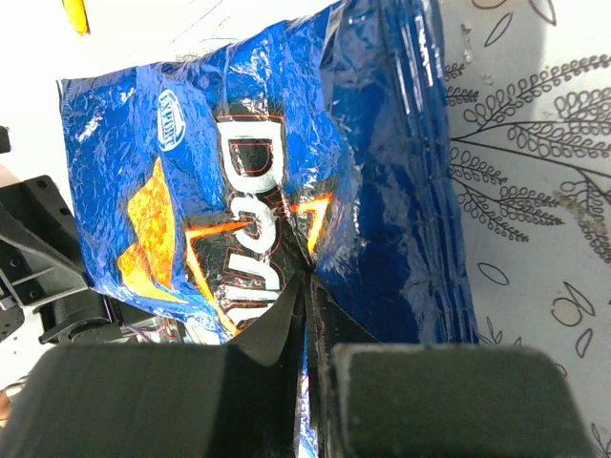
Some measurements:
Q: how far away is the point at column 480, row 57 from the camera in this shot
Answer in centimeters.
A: 7.7
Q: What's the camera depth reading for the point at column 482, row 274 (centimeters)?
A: 9.1
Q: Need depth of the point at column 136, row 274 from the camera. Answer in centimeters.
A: 22.6
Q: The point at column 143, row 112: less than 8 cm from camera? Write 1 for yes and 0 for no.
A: 0
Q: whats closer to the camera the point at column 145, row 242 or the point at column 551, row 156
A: point at column 551, row 156
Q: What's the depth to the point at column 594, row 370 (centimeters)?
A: 7.4
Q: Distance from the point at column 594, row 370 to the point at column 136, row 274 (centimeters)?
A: 22.2
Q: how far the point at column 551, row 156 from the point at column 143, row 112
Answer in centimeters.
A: 19.4
